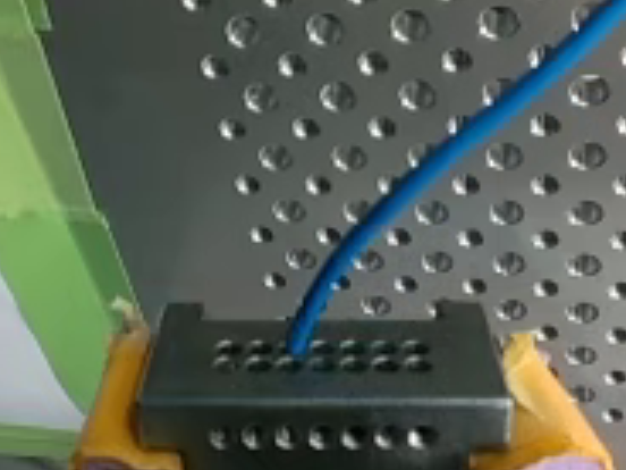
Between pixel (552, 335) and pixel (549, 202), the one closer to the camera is pixel (549, 202).
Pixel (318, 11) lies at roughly twenty-four centimetres from the camera.
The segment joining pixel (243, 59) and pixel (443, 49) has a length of five centimetres.
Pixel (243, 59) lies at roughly twenty-five centimetres from the camera.
